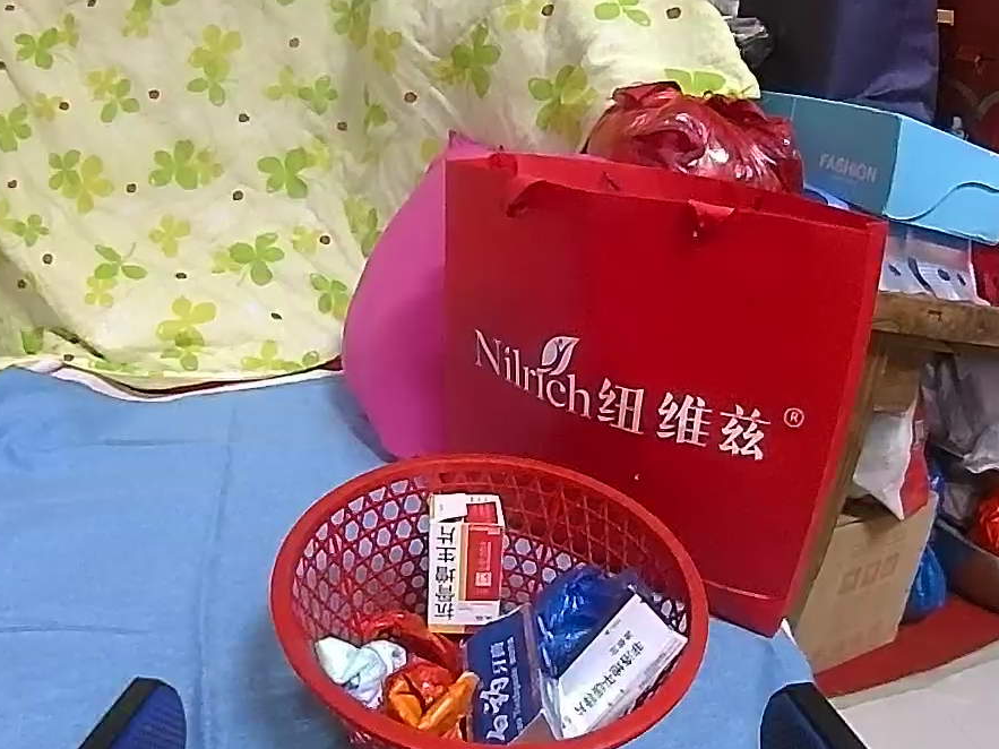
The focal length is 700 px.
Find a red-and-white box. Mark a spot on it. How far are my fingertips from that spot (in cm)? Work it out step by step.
Where the fingertips would meet: pixel (474, 670), depth: about 12.9 cm
Red-and-white box: pixel (465, 560), depth: about 44.3 cm
Forward = object depth - fingertip depth = 44.3 - 12.9 = 31.4 cm
Right of the fingertips: about -0.3 cm
Down from the fingertips: about 1.6 cm
Straight-line distance = sqrt(forward^2 + right^2 + down^2) = sqrt(31.4^2 + (-0.3)^2 + 1.6^2) = 31.4 cm
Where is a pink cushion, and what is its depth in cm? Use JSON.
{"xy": [389, 351], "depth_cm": 73.5}
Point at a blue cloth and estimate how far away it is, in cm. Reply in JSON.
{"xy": [61, 543], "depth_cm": 62.3}
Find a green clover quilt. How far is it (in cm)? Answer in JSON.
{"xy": [253, 79], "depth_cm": 104.9}
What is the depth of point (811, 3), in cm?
60.5
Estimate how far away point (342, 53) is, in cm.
105.5
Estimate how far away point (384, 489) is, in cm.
45.7
